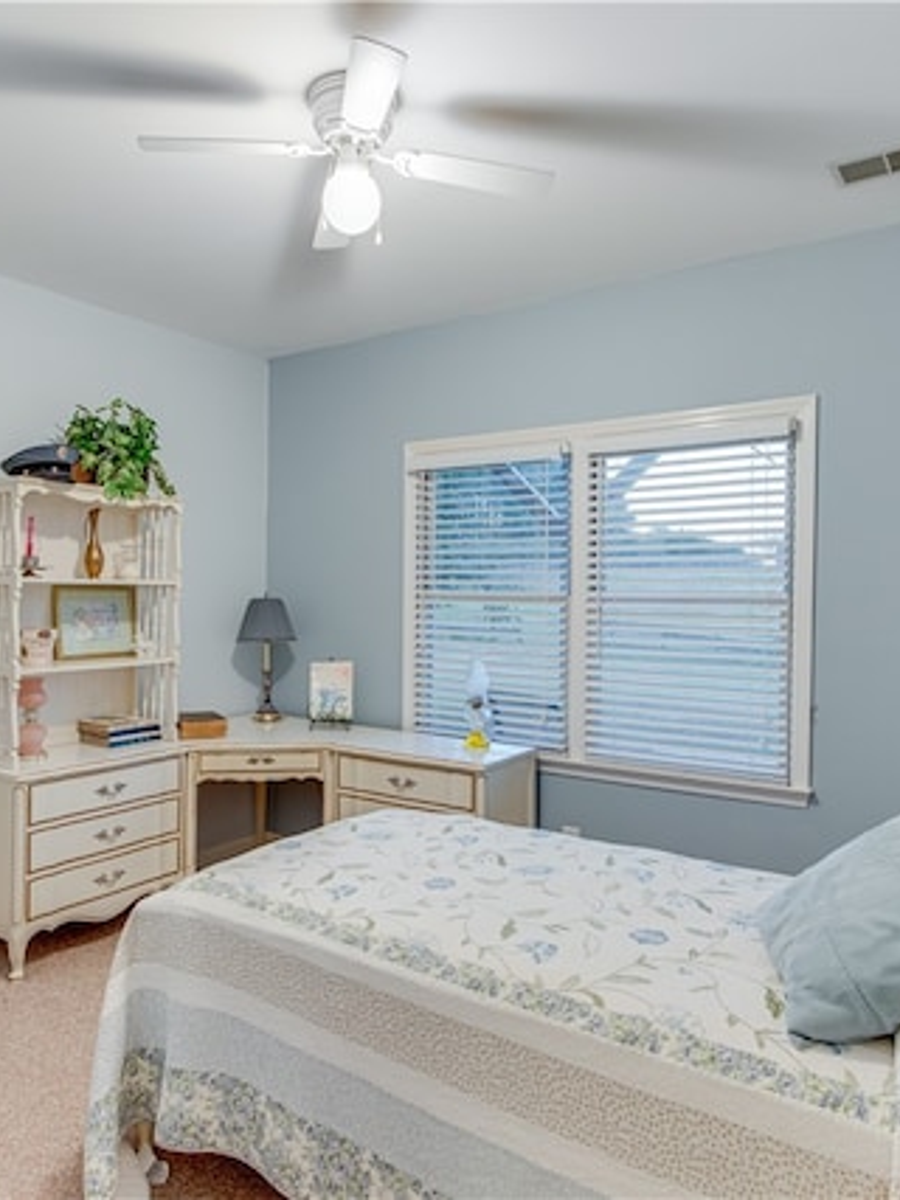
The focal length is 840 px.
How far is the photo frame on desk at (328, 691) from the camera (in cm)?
402.0
